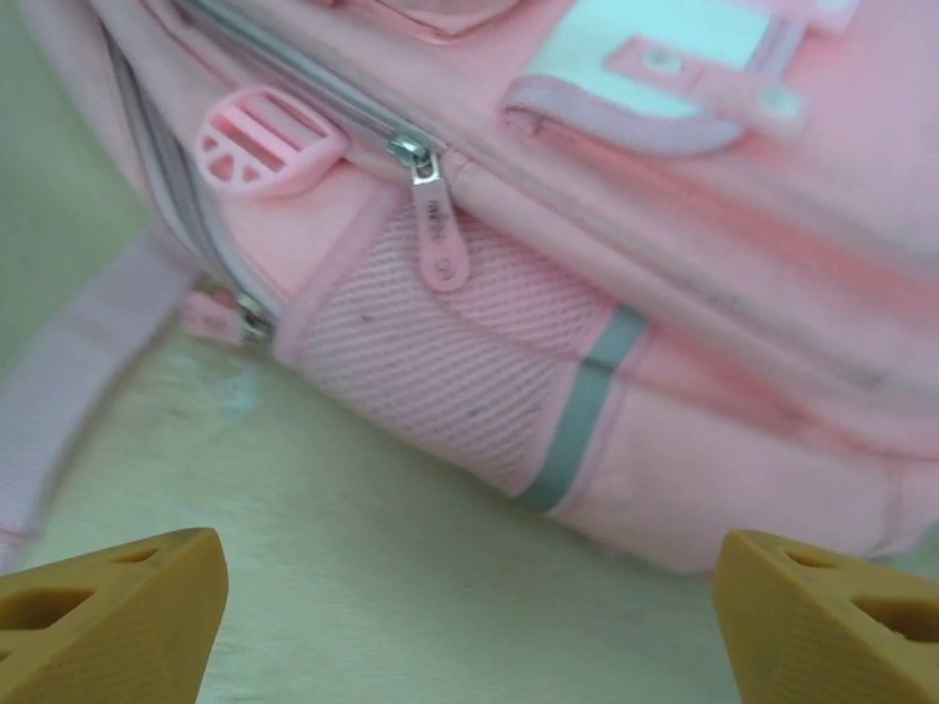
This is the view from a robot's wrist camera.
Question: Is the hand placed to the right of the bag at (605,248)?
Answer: no

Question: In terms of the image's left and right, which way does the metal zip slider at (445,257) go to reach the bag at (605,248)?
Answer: right

